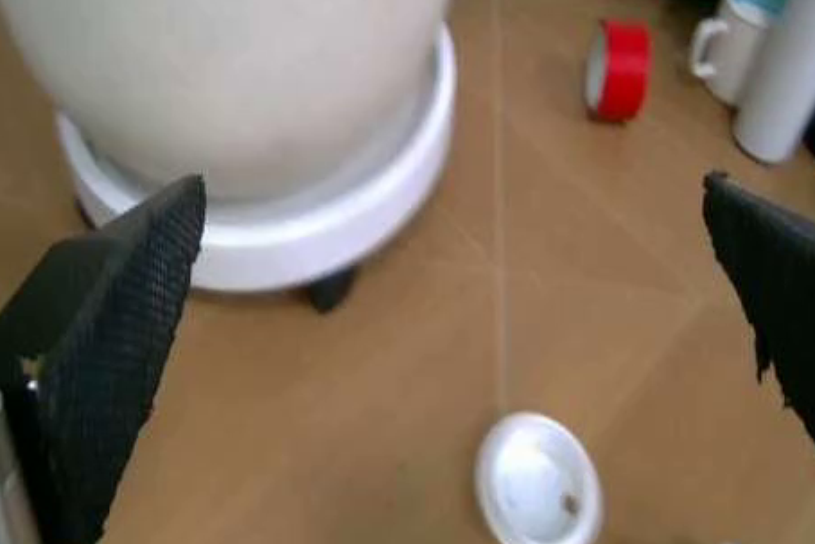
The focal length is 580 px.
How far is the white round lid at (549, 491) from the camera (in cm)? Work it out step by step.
Physical span ≈ 9.7 cm
Opposite edges: (476, 491), (600, 491)
Apparent span = 600 - 476 = 124 px
Depth = focal length × physical span / apparent span = 580 × 9.7 / 124 = 45.4 cm
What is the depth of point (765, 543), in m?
0.448
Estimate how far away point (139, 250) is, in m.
0.093
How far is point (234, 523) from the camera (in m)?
0.446
